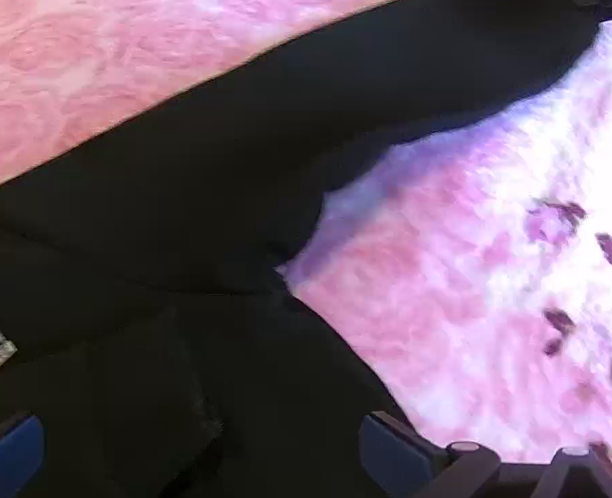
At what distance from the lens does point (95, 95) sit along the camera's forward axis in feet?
1.18

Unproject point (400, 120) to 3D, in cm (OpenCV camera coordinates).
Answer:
(6.0, -7.8, 30.4)

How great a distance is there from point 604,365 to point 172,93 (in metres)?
0.33

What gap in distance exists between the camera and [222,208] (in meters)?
0.28

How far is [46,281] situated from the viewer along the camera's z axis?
0.823 feet

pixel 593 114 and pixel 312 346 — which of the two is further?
pixel 593 114

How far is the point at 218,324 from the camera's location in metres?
0.24

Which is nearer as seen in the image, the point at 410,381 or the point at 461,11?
the point at 410,381

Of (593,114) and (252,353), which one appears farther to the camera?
(593,114)

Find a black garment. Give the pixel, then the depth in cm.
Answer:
(76,302), 24.7 cm

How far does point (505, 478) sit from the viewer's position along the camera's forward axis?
86 millimetres

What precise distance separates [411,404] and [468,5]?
0.973ft

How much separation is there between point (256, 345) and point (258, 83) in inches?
6.55

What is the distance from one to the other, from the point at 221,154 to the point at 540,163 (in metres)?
0.20

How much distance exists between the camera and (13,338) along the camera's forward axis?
23.9cm

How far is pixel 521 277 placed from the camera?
0.27m

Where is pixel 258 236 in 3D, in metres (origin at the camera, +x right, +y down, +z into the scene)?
(-0.025, -0.007, 0.268)

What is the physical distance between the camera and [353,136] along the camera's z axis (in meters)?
0.29
